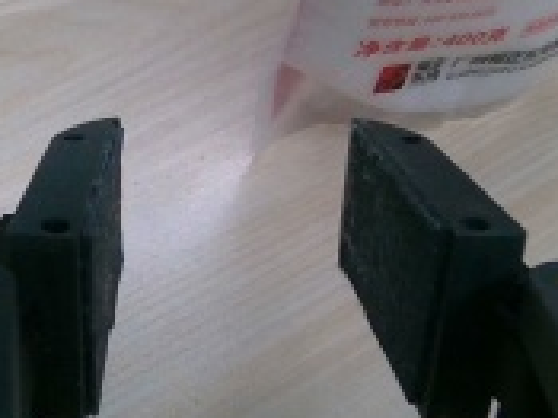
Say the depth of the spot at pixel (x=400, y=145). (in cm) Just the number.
10.4

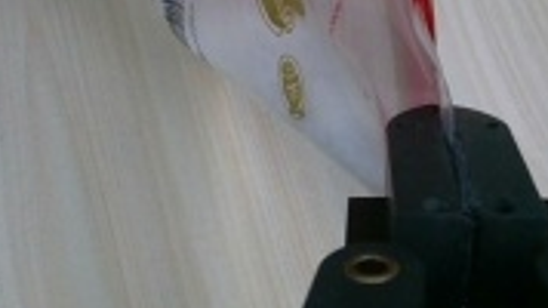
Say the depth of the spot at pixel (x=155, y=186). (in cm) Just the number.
28.1

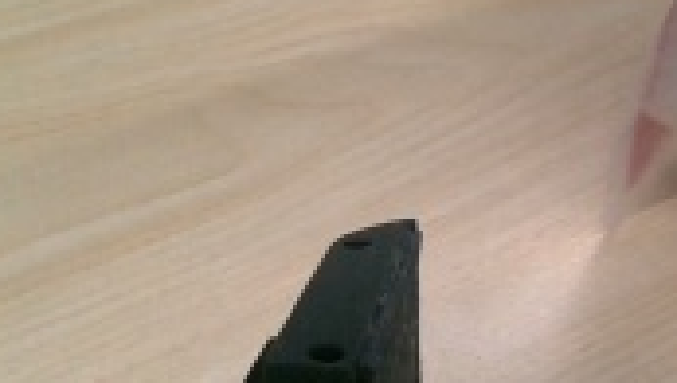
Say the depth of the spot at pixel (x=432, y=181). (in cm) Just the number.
18.1

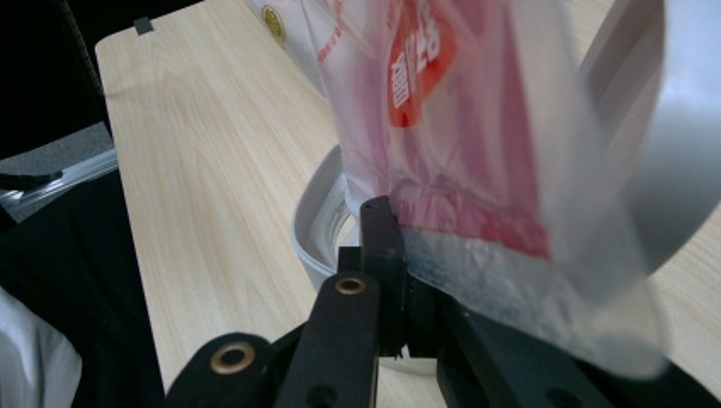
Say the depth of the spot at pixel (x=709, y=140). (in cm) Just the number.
5.7

